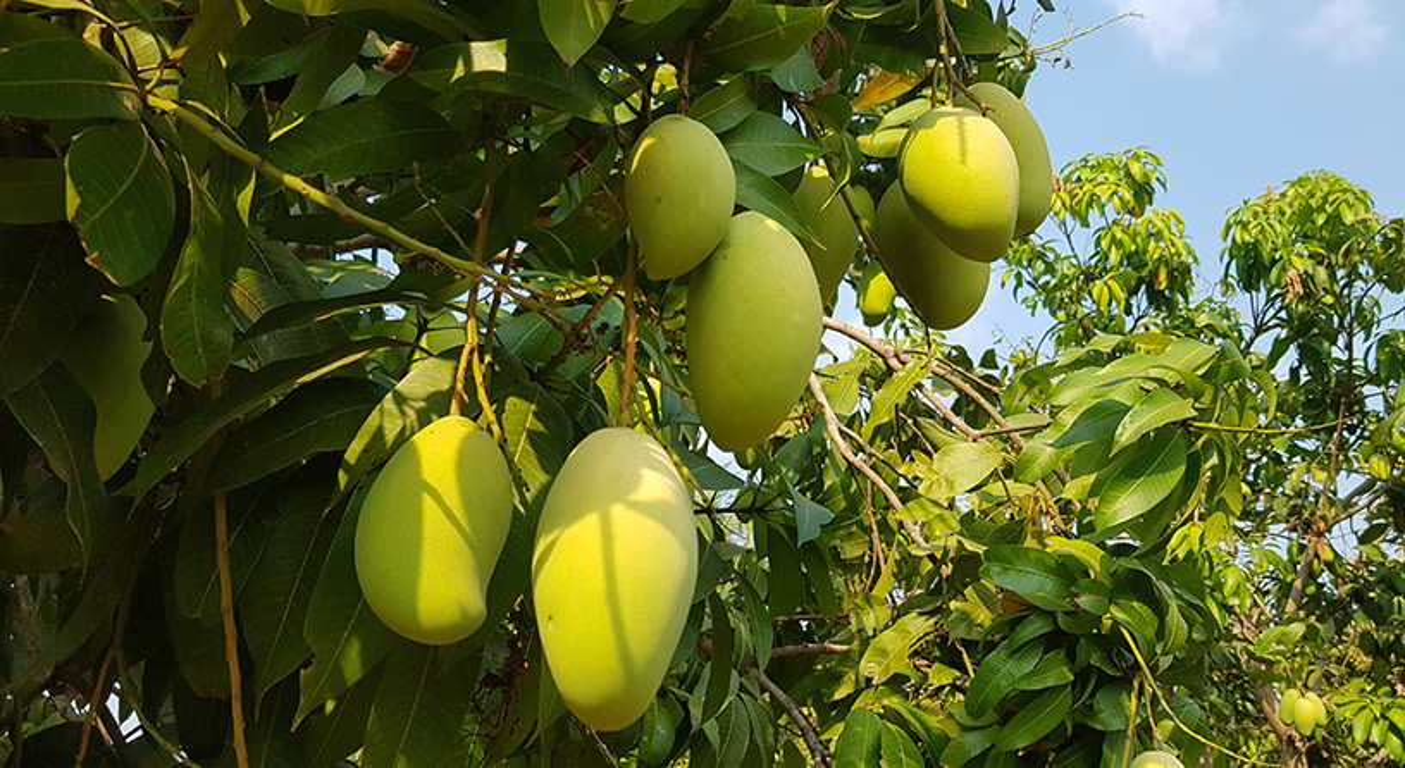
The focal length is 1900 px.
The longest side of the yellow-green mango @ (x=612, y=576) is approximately 13.0 cm.
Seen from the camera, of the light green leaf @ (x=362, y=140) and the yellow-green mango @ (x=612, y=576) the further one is the light green leaf.
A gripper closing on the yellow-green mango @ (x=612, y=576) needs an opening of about 7.0 cm.
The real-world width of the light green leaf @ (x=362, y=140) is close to 3.7 cm.
